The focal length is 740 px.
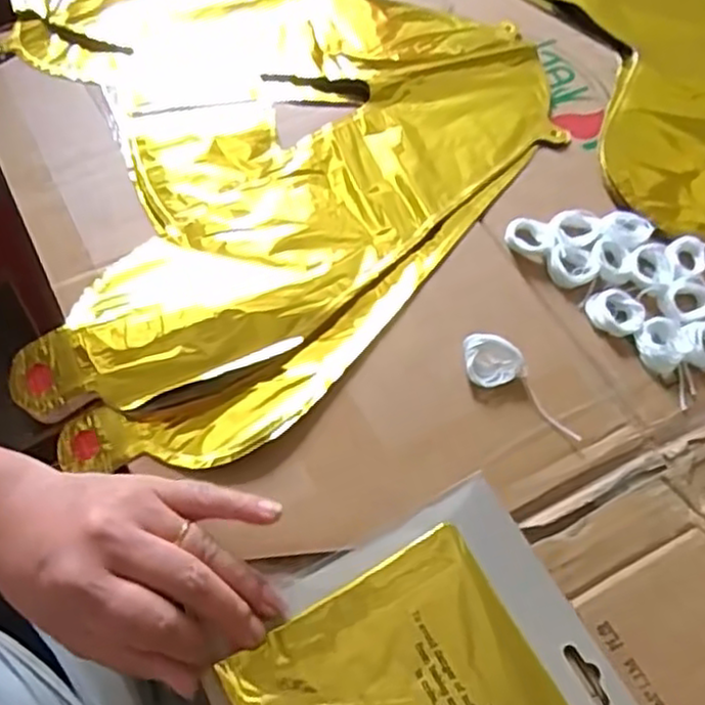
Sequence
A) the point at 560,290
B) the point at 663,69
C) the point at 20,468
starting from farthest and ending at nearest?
the point at 663,69, the point at 560,290, the point at 20,468

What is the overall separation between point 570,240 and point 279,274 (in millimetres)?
177

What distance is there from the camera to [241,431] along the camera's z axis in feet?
1.223

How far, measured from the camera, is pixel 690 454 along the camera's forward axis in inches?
16.05

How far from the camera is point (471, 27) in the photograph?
560mm

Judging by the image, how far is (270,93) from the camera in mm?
514

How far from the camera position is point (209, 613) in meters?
0.308

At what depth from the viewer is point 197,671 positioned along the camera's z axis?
1.051 feet

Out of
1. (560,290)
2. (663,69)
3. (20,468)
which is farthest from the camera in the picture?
(663,69)

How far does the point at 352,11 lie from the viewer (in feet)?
1.784

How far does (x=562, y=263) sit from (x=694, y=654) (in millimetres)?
217

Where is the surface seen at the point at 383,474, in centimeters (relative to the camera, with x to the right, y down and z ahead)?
(1.2, 6.2, 37.6)

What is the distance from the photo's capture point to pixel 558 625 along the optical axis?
35.2 centimetres

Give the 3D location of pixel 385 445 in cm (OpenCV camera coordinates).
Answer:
(1.4, 4.8, 38.5)

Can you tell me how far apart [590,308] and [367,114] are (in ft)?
0.634

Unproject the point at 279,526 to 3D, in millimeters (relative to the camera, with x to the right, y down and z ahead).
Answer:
(-38, 85, 356)

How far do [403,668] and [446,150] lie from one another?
321 millimetres

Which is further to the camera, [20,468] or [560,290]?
[560,290]

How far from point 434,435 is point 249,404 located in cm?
9.8

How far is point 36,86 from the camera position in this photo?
1.632 ft

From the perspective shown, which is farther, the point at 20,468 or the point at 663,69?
the point at 663,69

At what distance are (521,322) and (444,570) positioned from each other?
0.518ft
